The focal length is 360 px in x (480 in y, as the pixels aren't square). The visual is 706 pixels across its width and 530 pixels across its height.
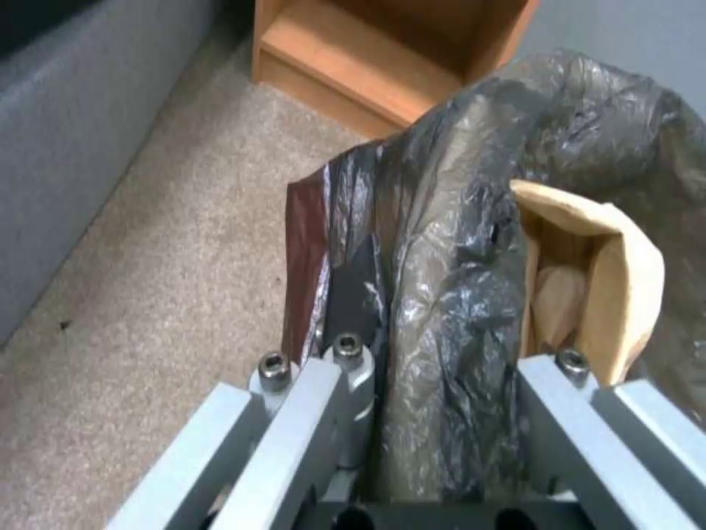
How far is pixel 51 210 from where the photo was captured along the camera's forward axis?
1.152 feet

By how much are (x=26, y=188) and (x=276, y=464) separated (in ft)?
1.226

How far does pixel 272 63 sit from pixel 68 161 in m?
0.361

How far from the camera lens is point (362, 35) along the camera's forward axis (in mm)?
707

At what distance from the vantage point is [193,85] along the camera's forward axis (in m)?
0.588

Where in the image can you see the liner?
(441, 258)

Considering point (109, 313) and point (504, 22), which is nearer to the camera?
point (109, 313)

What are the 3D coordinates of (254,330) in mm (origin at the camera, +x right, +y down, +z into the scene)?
(-119, 58, 429)

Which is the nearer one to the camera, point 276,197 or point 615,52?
point 276,197

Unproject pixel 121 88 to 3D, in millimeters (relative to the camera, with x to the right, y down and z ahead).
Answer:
(-269, -153, 413)

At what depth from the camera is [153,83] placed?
486 millimetres

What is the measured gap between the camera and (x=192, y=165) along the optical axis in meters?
0.518

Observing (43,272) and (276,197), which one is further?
(276,197)

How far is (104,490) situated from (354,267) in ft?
1.087

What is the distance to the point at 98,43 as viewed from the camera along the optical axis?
356 mm

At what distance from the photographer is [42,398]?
0.342m

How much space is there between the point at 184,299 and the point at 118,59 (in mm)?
211

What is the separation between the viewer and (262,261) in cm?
48.1
